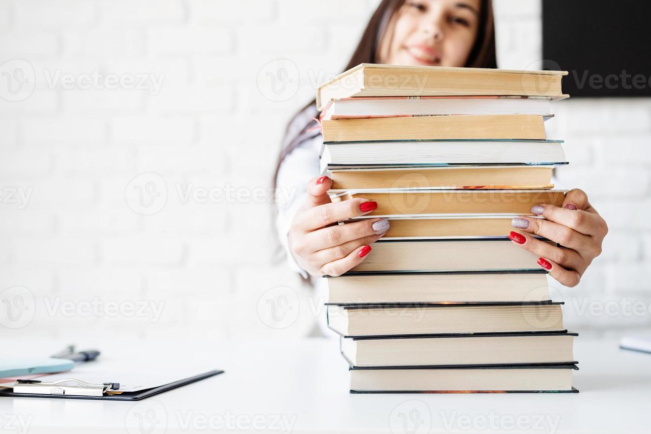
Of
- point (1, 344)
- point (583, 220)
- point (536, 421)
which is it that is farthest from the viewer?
point (1, 344)

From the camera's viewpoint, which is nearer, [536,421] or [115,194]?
[536,421]

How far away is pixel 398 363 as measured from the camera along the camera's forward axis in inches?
24.9

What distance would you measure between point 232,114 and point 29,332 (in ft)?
2.80

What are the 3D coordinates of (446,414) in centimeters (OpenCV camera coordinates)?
(11, 19, 56)

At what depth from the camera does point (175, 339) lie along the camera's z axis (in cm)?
159

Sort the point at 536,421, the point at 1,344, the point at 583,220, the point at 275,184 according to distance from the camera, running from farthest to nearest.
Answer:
the point at 275,184 → the point at 1,344 → the point at 583,220 → the point at 536,421

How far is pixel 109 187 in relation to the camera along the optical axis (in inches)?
62.5

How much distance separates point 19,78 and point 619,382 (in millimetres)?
1610

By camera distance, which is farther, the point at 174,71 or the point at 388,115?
the point at 174,71

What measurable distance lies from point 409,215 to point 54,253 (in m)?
1.30

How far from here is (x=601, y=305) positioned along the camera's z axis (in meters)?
1.52

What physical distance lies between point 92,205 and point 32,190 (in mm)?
179

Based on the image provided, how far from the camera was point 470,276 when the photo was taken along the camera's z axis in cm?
63

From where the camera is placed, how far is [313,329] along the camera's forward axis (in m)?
1.60

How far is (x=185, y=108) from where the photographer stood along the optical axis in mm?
1566

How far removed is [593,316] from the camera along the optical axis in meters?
1.53

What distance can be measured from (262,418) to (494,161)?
1.16 ft

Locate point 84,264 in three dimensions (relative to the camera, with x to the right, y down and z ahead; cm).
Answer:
(-67, 13, 160)

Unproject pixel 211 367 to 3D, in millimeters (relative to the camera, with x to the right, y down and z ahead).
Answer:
(-159, 209, 804)

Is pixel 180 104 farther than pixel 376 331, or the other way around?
pixel 180 104

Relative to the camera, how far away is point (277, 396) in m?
0.63

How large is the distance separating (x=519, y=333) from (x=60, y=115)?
1408 millimetres
